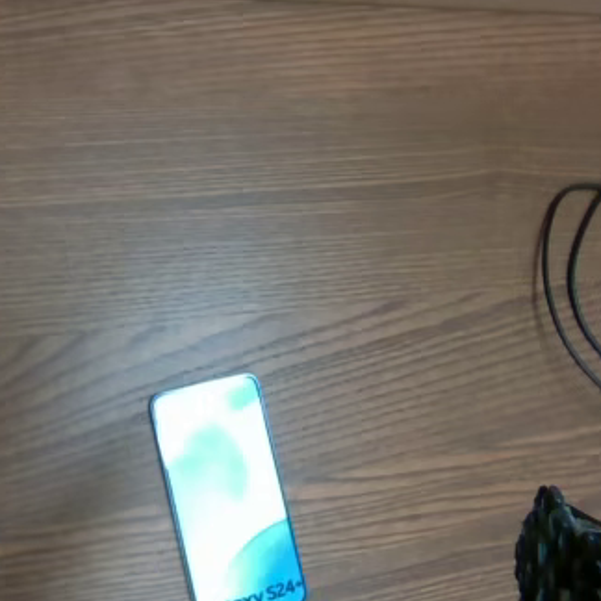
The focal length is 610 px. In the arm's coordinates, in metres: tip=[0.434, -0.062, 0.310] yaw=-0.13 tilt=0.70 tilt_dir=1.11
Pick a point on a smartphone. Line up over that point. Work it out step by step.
Smartphone: at (245, 575)
Where the gripper would land: (114, 460)
Error right in the image: about 0.087 m
Error up in the image: about -0.073 m
Image right, in the arm's axes = (cos(yaw), sin(yaw)) = (cos(-0.13), sin(-0.13)) = (0.992, -0.130)
Image up, in the arm's axes = (-sin(yaw), cos(yaw)) = (0.130, 0.992)
Move = error right * image right + error up * image up = 0.087 * (0.992, -0.130) + (-0.073) * (0.130, 0.992) = (0.077, -0.084) m
New position = tip + move = (0.434, -0.062) + (0.077, -0.084) = (0.511, -0.146) m
Length of the move = sqrt(0.077^2 + (-0.084)^2) = 0.114 m
Lined up before moving (within 0.02 m)? 0.114 >= 0.02, so no
